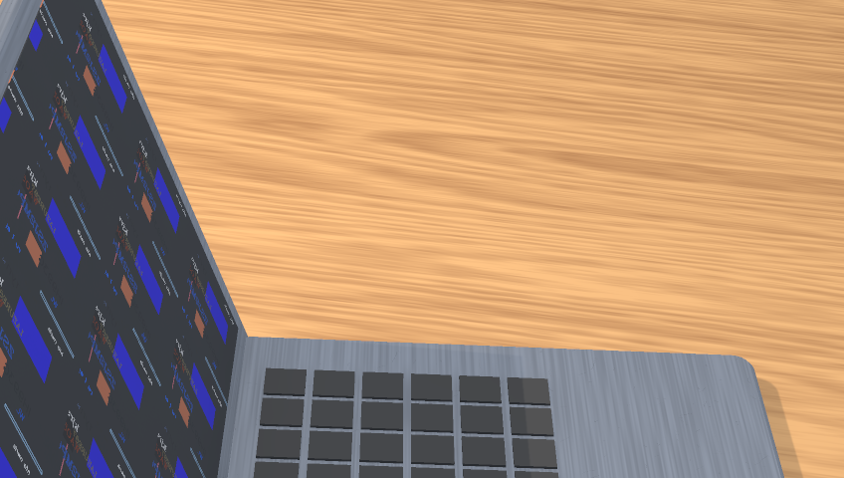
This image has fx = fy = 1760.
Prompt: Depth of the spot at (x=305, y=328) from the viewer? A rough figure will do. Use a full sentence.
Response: In camera coordinates, the spot at (x=305, y=328) has a depth of 74 centimetres.

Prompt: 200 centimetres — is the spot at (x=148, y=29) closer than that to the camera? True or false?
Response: true

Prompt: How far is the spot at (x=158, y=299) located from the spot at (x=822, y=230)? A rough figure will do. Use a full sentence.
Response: distance from the spot at (x=158, y=299) to the spot at (x=822, y=230) is roughly 35 centimetres

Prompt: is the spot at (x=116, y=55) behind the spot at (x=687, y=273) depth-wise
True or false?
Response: false

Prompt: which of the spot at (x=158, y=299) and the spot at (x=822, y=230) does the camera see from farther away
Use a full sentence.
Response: Measured from the camera, the farther of the spot at (x=158, y=299) and the spot at (x=822, y=230) is the spot at (x=822, y=230).

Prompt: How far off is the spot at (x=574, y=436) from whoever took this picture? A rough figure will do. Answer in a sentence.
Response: The camera's distance to the spot at (x=574, y=436) comes out to 67 centimetres.

